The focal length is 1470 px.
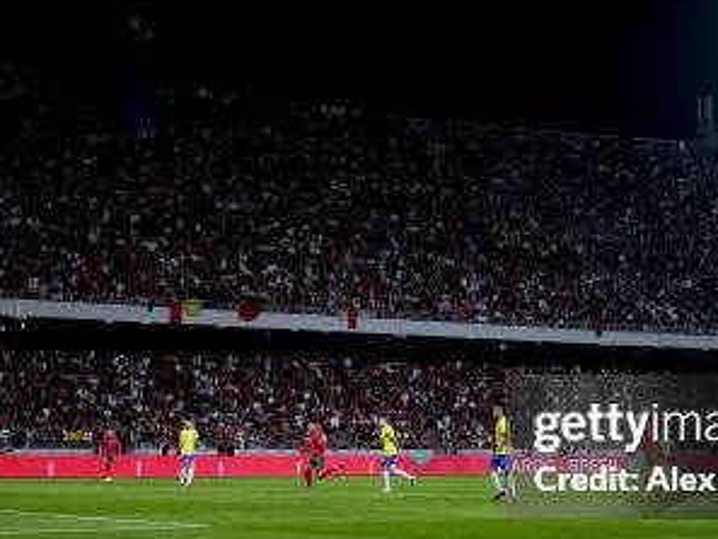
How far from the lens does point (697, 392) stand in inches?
2925

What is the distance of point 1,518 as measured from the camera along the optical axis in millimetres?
26457

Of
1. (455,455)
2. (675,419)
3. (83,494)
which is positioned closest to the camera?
(83,494)

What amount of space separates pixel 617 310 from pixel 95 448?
88.2ft

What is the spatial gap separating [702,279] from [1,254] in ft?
112

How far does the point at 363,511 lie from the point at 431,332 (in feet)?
112

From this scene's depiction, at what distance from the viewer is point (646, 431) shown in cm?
4083

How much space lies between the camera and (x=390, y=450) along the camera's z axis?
40700mm

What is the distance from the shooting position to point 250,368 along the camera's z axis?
62.8m

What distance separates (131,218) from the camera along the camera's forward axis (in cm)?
6264

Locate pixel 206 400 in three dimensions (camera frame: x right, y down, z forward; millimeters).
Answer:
(-6250, 5361, 60325)

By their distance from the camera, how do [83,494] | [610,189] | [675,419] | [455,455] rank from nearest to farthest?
[83,494] < [675,419] < [455,455] < [610,189]

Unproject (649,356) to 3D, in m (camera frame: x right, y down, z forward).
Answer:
(14.08, 4.23, 71.15)

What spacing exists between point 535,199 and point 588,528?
50.0m

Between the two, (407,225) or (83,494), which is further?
(407,225)

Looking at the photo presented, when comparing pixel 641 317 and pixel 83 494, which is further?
pixel 641 317

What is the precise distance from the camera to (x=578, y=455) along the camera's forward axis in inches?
2036

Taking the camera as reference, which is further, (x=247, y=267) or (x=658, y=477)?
(x=247, y=267)

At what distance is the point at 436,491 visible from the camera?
4105 centimetres

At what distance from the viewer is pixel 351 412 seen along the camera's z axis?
62.9 metres

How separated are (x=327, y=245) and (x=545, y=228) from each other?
1218 cm

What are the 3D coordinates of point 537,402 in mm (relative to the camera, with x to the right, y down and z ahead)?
(8767, 6518, 71867)

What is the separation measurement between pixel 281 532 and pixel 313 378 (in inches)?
1590
